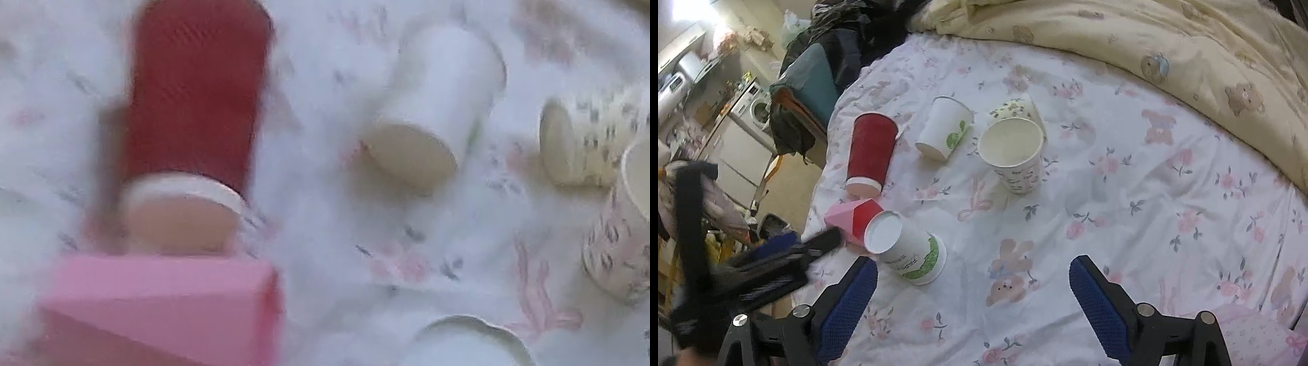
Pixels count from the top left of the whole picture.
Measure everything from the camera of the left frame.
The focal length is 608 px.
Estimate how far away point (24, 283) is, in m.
0.264
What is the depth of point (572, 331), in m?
0.298
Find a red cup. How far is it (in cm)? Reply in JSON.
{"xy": [197, 117], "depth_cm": 28.7}
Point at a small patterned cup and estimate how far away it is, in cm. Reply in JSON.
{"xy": [601, 132], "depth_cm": 32.2}
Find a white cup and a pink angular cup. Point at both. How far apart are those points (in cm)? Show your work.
White cup: pixel (434, 113), depth ≈ 30.8 cm
Pink angular cup: pixel (172, 344), depth ≈ 22.4 cm
Difference in the image plane ≈ 15.6 cm
Depth difference = 30.8 - 22.4 = 8.4 cm
Total distance = √(difference in the image plane² + depth difference²) = √(15.6² + 8.4²) = 17.7 cm
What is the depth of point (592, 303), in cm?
30.9
